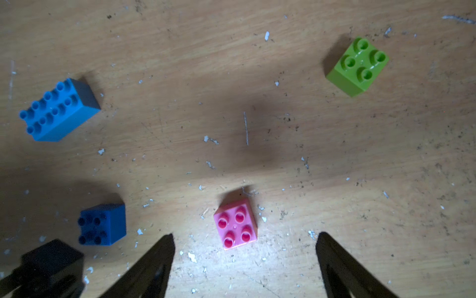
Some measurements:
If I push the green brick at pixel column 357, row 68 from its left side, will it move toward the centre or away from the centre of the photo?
away from the centre
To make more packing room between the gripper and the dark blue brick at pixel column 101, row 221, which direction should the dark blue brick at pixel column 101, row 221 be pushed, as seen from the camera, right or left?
left
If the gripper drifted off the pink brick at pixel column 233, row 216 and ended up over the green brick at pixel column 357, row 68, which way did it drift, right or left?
right
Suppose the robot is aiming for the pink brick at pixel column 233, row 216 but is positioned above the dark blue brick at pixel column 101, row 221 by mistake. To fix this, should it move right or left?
right
